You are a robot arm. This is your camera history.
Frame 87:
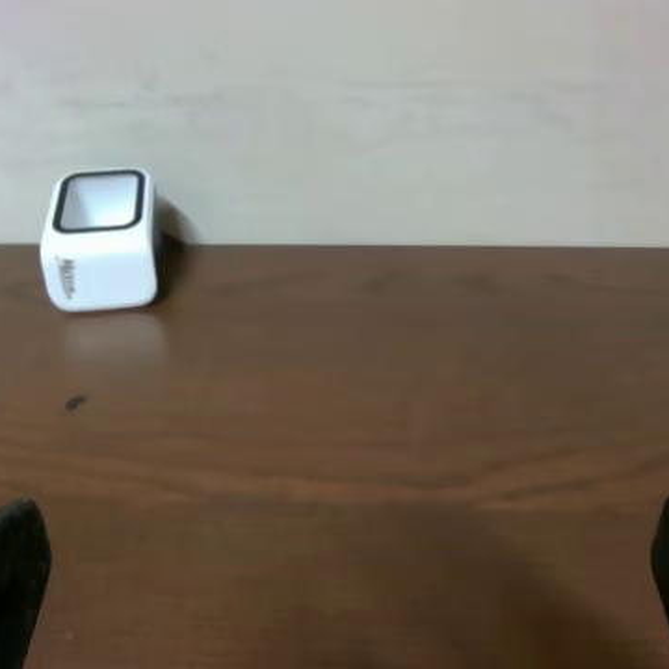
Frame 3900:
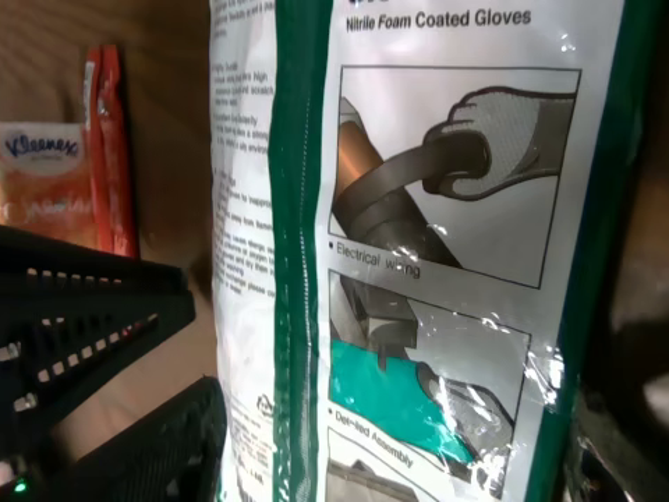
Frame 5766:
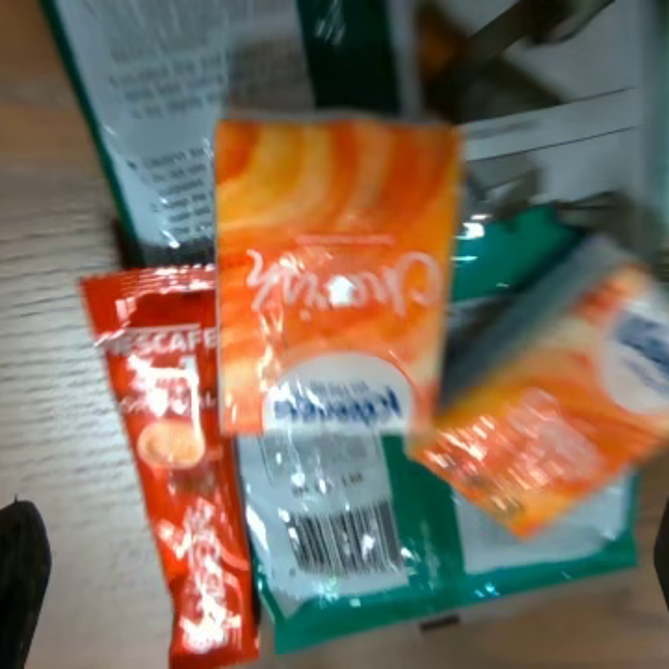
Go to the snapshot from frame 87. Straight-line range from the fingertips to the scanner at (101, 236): 18 inches.
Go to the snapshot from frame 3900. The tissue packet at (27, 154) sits 9 inches from the gripper's fingertips.
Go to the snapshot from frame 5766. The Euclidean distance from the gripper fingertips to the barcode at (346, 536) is 4 inches.
